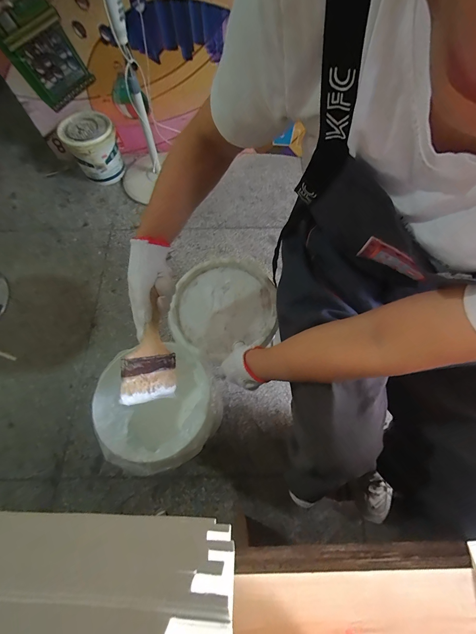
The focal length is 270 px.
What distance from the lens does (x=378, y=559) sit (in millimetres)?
197

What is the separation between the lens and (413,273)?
11.45 inches

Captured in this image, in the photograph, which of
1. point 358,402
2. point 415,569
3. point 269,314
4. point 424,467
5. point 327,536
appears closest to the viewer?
point 415,569

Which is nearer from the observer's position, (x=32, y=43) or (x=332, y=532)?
(x=332, y=532)

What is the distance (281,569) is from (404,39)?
34.0cm

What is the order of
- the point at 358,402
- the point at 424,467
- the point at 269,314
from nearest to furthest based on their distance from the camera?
the point at 358,402
the point at 424,467
the point at 269,314

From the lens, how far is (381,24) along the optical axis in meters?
0.156

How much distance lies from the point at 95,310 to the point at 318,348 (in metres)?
1.089

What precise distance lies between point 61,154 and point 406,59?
182.5 centimetres

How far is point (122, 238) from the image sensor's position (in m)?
1.325

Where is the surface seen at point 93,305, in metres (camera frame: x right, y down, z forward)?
(-0.618, -0.050, 1.170)

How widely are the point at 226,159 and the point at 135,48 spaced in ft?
3.352

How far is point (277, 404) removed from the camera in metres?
1.007

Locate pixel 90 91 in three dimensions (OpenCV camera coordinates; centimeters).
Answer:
(-67.9, -103.9, 125.4)

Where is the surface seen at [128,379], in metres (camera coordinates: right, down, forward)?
(-0.170, 0.098, 0.425)

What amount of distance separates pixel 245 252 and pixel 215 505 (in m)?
1.008

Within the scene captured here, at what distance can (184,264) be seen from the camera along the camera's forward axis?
4.120ft

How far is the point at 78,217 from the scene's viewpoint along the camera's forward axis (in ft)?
4.491

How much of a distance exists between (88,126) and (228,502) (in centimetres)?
175.3

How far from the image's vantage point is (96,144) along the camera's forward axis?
1.256m

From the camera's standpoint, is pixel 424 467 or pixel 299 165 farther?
pixel 299 165

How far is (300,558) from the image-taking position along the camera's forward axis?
20.4 cm

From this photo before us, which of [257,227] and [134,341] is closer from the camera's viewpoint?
[134,341]
